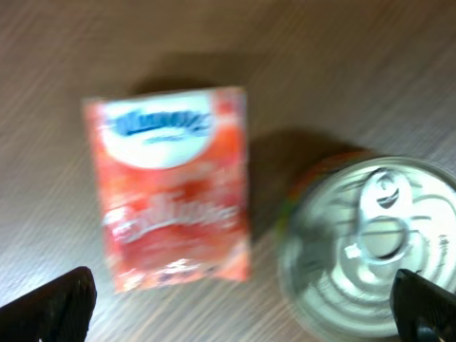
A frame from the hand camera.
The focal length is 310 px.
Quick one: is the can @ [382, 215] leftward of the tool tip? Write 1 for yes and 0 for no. 0
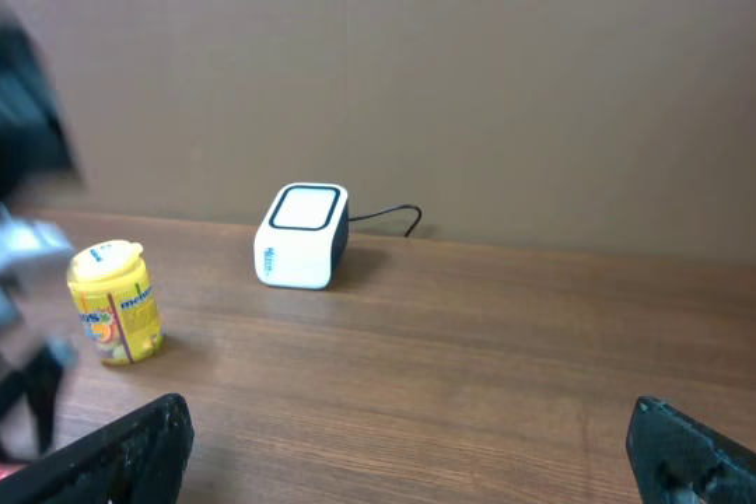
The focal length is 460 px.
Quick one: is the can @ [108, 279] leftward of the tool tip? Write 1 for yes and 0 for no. 1
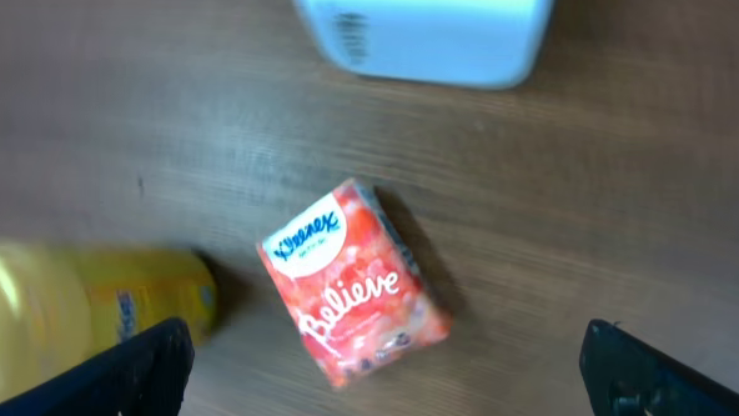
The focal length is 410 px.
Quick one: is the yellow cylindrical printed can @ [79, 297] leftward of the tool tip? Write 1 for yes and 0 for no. 1
